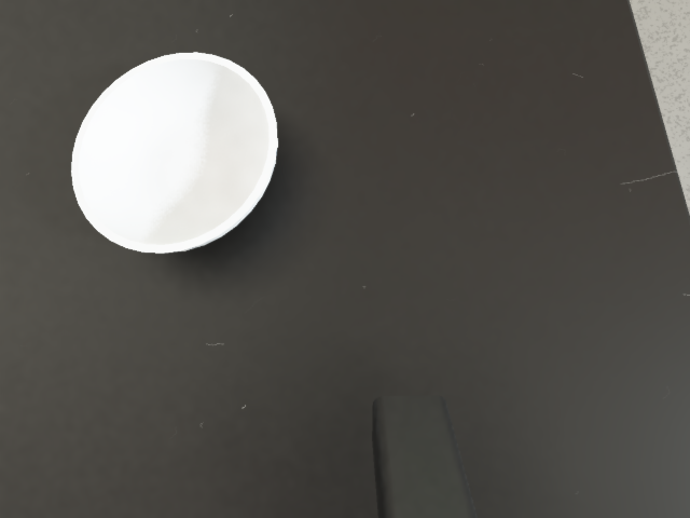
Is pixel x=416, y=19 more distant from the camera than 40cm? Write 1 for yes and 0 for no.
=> 0
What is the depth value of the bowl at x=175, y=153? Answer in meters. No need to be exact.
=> Around 0.21m.
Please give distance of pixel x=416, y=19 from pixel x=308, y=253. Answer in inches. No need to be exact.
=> Around 4in.
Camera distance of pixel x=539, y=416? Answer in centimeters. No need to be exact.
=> Around 16cm.
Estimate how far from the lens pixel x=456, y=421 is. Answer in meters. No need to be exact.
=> Around 0.17m.
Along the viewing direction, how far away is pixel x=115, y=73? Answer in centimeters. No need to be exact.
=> Around 22cm.
